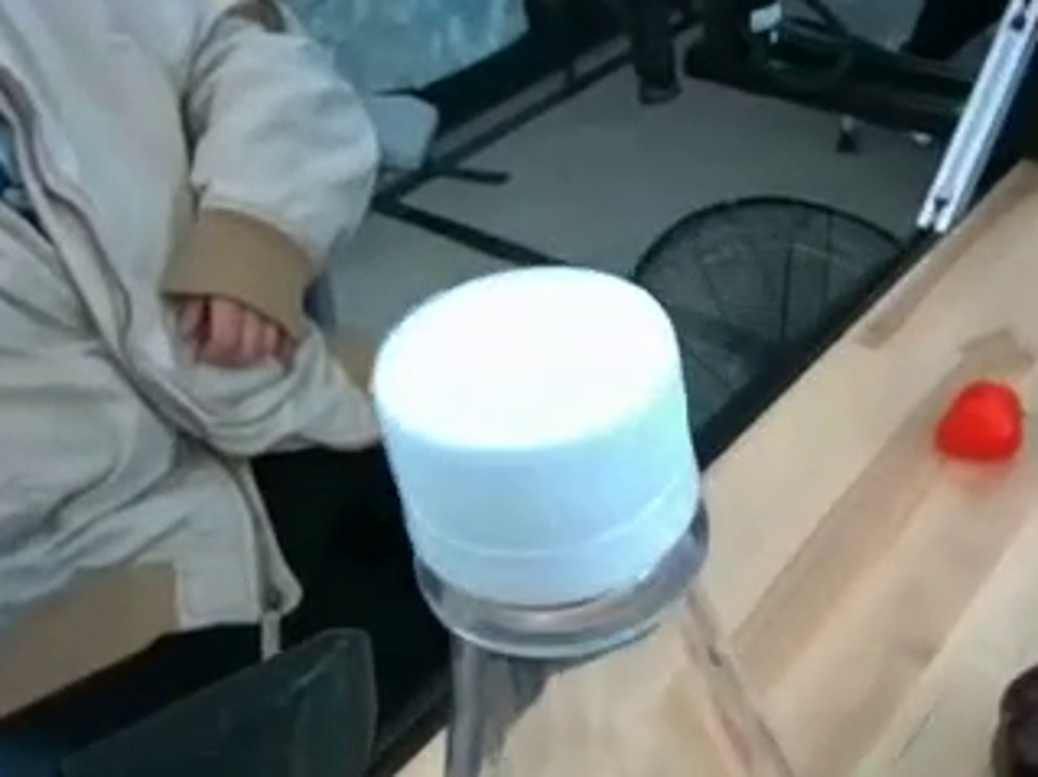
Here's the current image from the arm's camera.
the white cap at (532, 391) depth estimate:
9.9 cm
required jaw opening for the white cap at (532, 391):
2.8 cm
